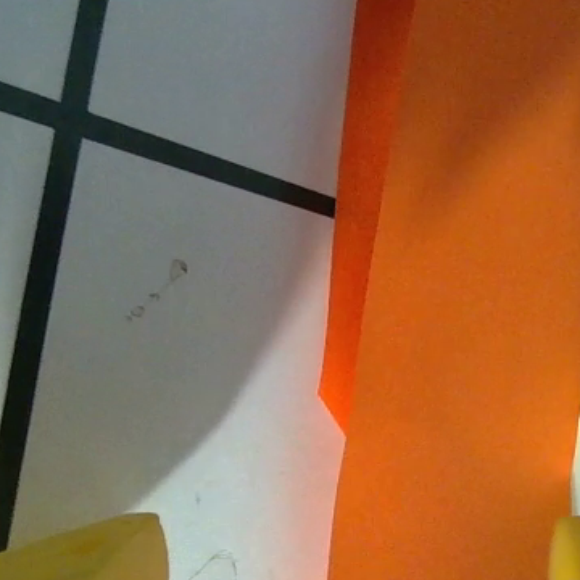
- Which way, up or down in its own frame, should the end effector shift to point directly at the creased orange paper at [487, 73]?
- up
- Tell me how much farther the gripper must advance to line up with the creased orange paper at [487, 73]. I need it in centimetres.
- 7.4 centimetres
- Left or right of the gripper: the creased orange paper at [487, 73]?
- right
